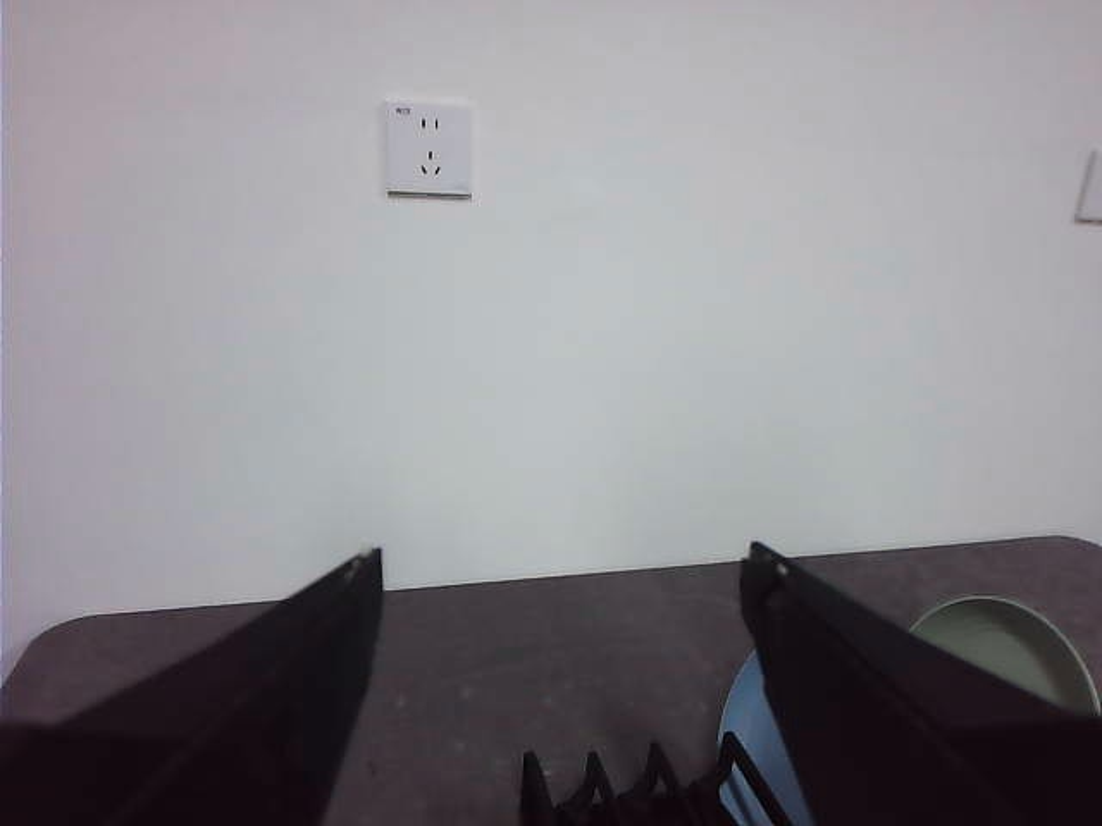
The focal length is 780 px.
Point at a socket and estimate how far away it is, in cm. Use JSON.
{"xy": [429, 148], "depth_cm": 79.4}
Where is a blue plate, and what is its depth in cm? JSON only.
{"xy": [748, 715], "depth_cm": 66.8}
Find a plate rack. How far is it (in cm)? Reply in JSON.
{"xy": [646, 789], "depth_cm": 63.3}
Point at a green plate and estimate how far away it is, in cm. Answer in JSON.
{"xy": [1016, 646], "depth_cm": 66.4}
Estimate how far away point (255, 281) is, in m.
0.79
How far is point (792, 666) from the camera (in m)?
0.11
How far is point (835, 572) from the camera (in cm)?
102.4
